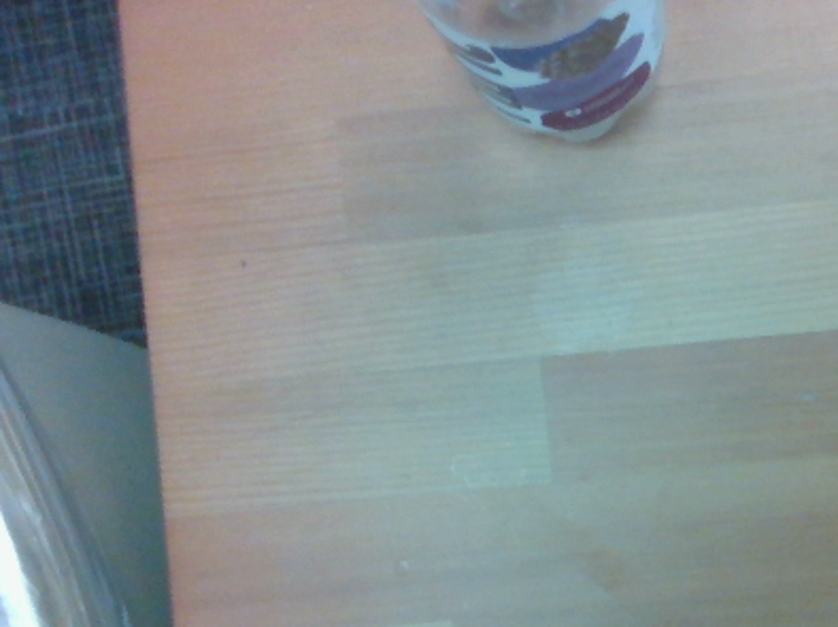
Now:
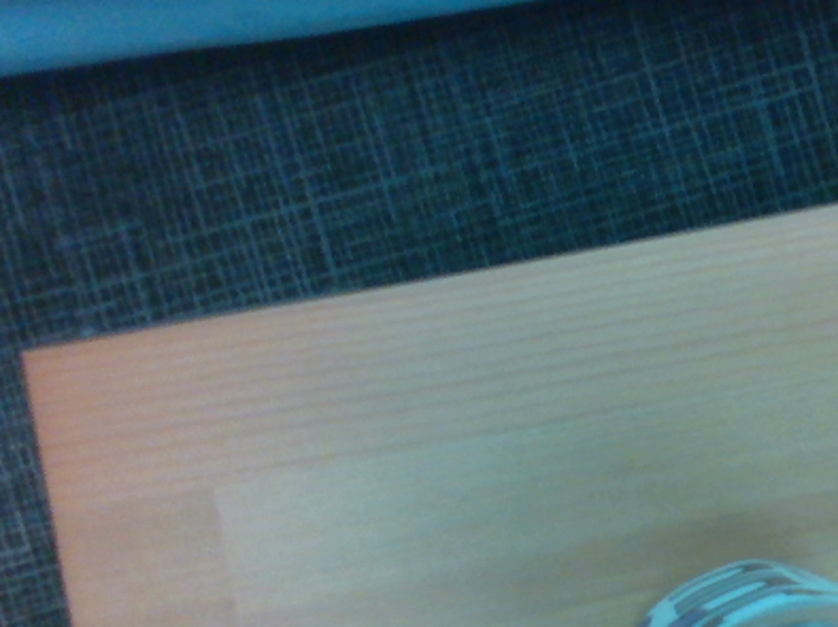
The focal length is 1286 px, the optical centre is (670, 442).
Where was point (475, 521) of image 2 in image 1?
out of view
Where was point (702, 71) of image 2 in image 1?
out of view
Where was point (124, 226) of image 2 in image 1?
out of view
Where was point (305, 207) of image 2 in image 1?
out of view
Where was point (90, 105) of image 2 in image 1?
out of view
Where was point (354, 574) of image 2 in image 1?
out of view
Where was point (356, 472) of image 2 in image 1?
out of view
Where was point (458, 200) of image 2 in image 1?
out of view
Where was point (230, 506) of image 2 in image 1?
out of view
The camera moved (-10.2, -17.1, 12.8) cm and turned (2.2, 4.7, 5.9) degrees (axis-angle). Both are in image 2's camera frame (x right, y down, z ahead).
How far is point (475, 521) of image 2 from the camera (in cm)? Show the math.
Same point in image 1: out of view, so can't triangulate
Depth by eye: about 31.0 cm
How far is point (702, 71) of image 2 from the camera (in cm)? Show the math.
Same point in image 1: out of view, so can't triangulate
Depth by eye: about 80.7 cm
